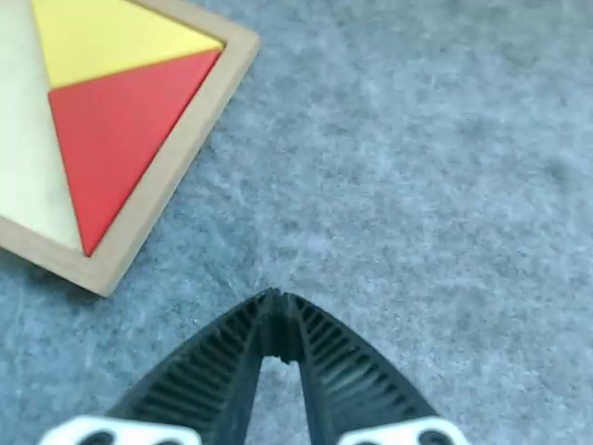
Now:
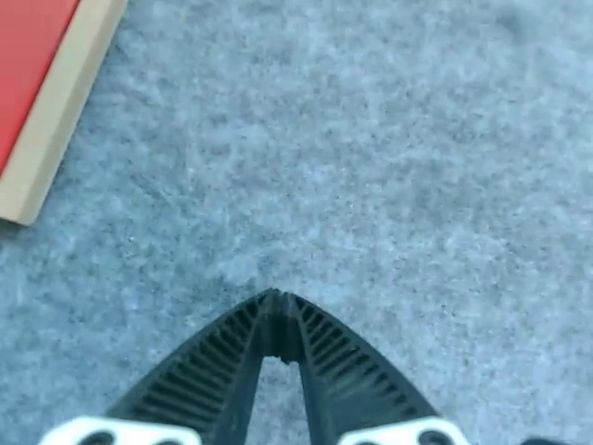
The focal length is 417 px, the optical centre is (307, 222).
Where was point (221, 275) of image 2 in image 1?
[271, 369]
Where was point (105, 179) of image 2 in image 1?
[180, 262]
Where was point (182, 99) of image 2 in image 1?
[259, 200]
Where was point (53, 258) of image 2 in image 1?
[123, 329]
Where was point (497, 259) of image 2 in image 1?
[526, 391]
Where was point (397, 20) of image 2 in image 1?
[456, 157]
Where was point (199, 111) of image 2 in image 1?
[272, 213]
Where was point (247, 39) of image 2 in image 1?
[323, 155]
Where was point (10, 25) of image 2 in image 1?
[121, 116]
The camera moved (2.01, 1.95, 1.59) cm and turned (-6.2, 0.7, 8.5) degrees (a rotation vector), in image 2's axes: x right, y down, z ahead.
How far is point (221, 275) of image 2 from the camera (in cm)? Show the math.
In image 1: (271, 369)
Lens distortion: small
Without the rotation = (271, 369) rotated by (6.2, -0.7, -8.5) degrees = (285, 324)
Disparity in x = 285 − 221 = 64 px
Pixels from centre = 285 − 307 = -22 px
Depth = (focal length × move right − pixels from centre × move ahead) / disparity = (417 × 2.01 − (-22) × 1.59) / 64 = (838.17 − (-34.98)) / 64 = 873.15 / 64 = 13.6 cm
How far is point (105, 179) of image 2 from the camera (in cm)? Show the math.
In image 1: (180, 262)
Lens distortion: small
Without the rotation = (180, 262) rotated by (6.2, -0.7, -8.5) degrees = (179, 236)
Disparity in x = 179 − 105 = 74 px
Pixels from centre = 179 − 307 = -128 px
Depth = (focal length × move right − pixels from centre × move ahead) / disparity = (417 × 2.01 − (-128) × 1.59) / 74 = (838.17 − (-203.52)) / 74 = 1041.69 / 74 = 14.1 cm
